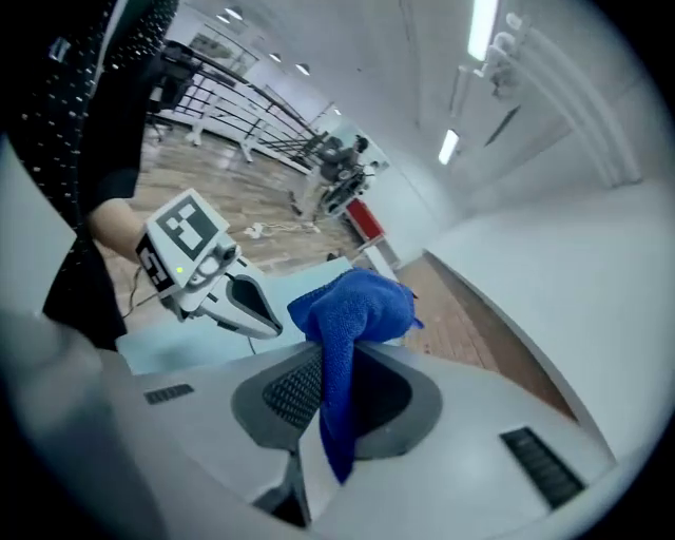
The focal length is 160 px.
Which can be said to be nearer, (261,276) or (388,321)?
(388,321)

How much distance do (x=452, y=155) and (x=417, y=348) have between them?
3651 mm

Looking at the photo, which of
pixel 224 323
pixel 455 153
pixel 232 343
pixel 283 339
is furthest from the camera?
pixel 455 153

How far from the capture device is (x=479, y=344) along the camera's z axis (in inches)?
24.03

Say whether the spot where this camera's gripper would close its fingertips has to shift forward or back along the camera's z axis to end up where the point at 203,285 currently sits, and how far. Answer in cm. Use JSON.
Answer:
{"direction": "forward", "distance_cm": 2.6}

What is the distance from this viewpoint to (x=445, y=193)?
140.45 inches

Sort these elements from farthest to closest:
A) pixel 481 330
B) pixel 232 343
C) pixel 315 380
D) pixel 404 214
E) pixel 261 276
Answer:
pixel 404 214, pixel 481 330, pixel 232 343, pixel 261 276, pixel 315 380

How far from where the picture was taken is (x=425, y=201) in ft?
12.75

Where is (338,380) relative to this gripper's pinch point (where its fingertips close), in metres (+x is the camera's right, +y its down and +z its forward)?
(0.007, 0.020, -0.020)

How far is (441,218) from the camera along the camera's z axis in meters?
3.79

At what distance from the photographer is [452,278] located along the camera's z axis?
4.992 ft

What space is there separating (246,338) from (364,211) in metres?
4.50

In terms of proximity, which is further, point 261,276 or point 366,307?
point 261,276

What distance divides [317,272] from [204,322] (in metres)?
0.57

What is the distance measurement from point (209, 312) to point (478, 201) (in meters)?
4.65

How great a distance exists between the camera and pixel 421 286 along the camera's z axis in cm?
198.0

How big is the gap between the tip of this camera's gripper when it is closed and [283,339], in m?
0.44

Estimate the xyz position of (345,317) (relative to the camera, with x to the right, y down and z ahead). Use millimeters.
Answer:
(4, 34, 97)

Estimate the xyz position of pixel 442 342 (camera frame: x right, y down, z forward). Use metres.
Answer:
(0.644, 0.489, 0.826)

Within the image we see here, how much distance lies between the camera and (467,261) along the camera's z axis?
4.325ft

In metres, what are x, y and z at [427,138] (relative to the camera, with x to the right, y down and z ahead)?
(2.438, -3.403, 3.360)

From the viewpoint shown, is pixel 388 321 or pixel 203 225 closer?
pixel 388 321

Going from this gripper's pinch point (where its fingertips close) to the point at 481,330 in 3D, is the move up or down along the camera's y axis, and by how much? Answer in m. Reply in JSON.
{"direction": "down", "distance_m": 0.324}

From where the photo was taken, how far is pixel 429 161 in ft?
11.61

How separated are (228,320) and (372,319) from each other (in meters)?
0.15

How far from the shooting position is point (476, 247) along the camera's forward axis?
1.45 metres

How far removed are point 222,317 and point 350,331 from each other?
0.14 meters
